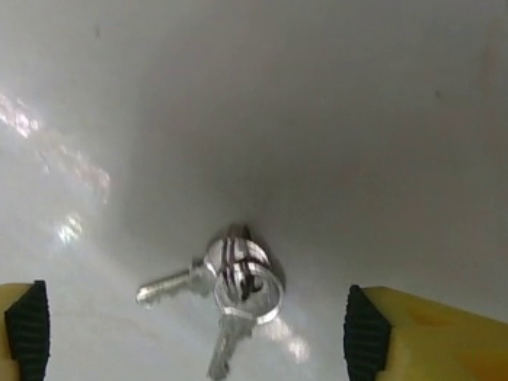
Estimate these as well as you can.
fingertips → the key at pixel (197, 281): 0.027m
